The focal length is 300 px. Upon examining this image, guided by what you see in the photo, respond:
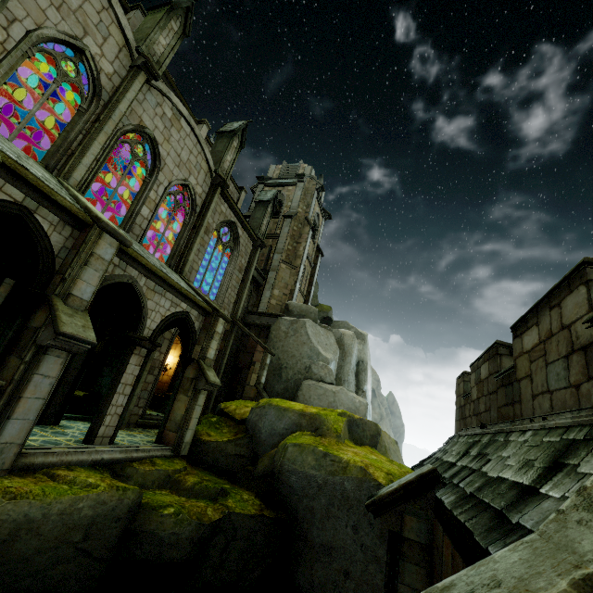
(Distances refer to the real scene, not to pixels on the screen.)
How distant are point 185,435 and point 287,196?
22381mm

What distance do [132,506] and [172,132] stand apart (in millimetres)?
14393

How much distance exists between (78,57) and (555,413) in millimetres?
15644

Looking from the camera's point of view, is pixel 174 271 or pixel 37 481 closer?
pixel 37 481

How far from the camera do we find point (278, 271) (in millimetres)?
23984

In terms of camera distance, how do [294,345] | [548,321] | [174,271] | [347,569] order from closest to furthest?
[548,321]
[347,569]
[174,271]
[294,345]

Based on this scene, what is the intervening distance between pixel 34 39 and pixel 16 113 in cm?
2019

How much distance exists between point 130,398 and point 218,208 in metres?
11.8

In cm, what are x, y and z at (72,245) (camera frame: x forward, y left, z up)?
(747, 564, 130)

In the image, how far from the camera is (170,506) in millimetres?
7395

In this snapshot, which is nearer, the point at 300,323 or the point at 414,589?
the point at 414,589

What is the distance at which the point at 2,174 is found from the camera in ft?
19.7

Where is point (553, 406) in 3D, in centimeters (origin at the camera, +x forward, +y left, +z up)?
(426, -370, -158)

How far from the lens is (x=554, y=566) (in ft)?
5.70

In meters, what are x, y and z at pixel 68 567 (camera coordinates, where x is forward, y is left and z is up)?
(5.77, 4.44, -5.27)

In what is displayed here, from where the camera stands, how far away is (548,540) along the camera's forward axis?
2.01 meters

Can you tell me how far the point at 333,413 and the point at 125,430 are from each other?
848 cm

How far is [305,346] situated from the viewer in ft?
63.9

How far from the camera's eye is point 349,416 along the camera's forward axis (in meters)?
12.3

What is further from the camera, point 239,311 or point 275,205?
point 275,205

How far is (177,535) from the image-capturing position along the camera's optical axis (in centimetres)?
696

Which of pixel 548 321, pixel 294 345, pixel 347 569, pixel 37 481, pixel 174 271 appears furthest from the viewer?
pixel 294 345

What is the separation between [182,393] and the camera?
1156 cm
